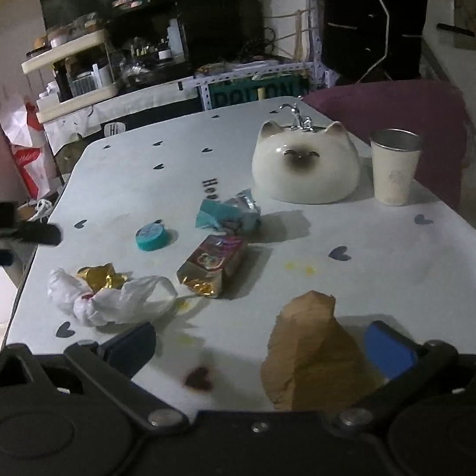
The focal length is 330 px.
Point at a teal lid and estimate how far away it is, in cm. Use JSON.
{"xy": [150, 237], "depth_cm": 45.6}
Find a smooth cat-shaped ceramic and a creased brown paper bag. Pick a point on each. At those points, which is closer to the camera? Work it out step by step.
Smooth cat-shaped ceramic: at (296, 165), depth ≈ 46.8 cm
Creased brown paper bag: at (313, 367), depth ≈ 24.1 cm
Compare the depths: 24.1 < 46.8
Answer: creased brown paper bag
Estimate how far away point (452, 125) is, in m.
1.154
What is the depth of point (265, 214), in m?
0.496
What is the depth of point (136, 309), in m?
0.327
